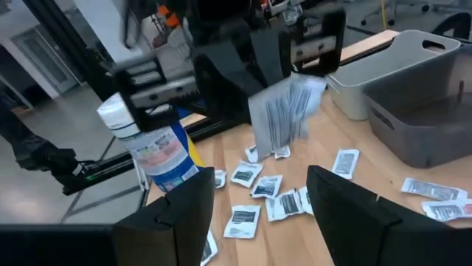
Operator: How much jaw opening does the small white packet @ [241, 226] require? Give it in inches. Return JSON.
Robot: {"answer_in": 1.8}
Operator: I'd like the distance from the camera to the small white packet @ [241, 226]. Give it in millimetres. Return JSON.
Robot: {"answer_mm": 360}
